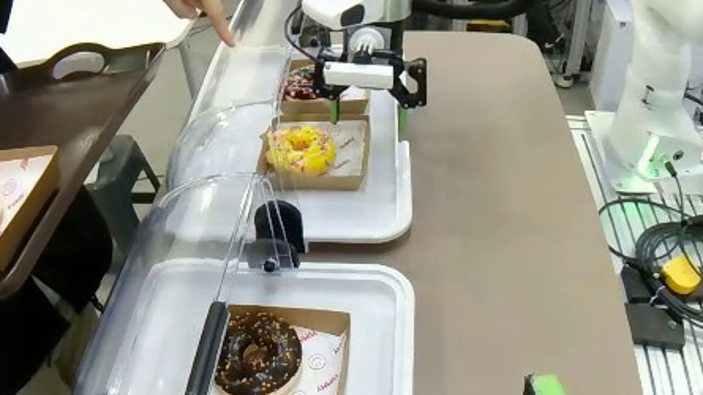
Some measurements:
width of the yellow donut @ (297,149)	9.1 centimeters
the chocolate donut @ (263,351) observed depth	54.9 centimeters
